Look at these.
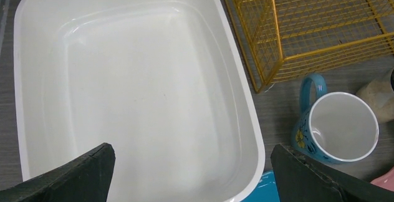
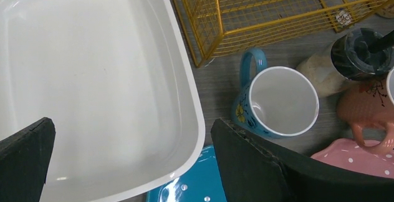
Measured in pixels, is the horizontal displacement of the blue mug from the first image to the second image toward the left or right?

Left.

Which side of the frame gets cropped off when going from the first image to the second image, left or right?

Left.

